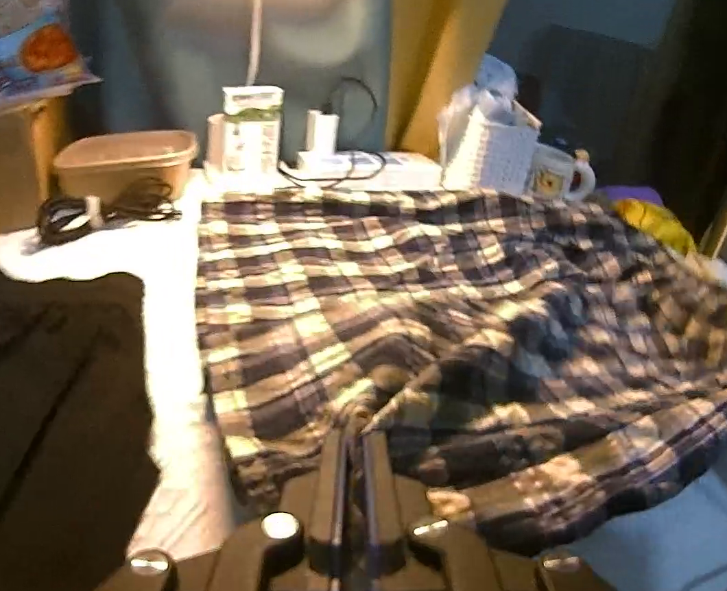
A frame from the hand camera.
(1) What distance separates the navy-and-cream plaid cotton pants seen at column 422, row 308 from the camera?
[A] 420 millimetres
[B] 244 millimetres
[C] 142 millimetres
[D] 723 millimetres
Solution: B
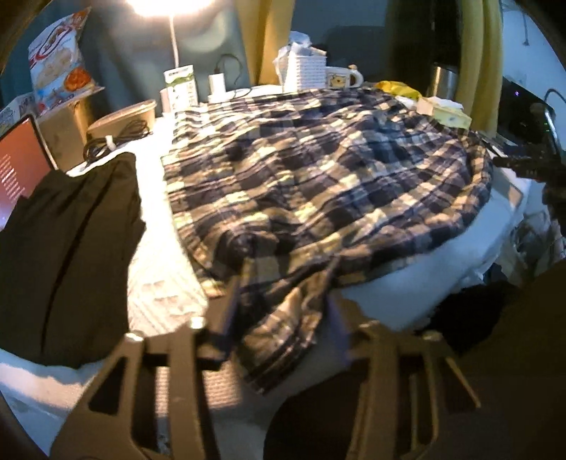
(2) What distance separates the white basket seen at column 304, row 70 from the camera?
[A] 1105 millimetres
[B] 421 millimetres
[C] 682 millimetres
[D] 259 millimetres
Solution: B
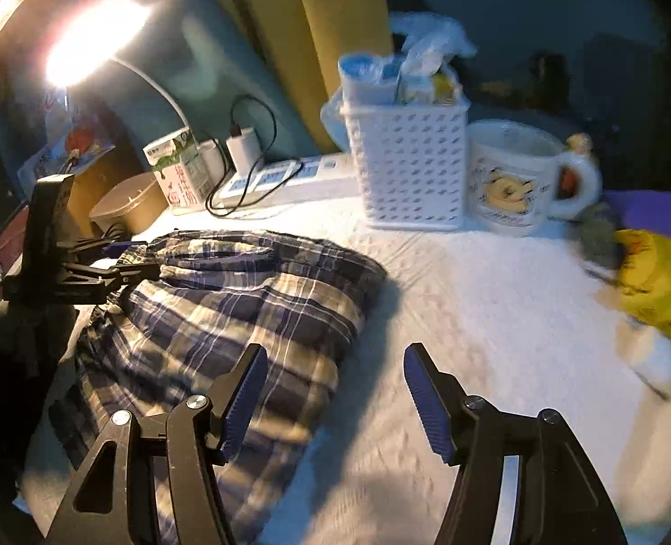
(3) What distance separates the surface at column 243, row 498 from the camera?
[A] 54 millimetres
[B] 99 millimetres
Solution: B
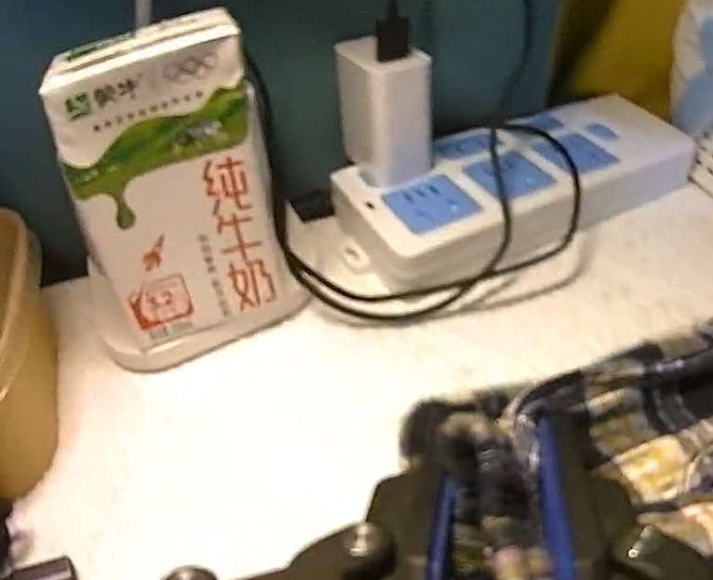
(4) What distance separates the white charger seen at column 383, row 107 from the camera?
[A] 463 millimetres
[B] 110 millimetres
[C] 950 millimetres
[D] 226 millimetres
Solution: D
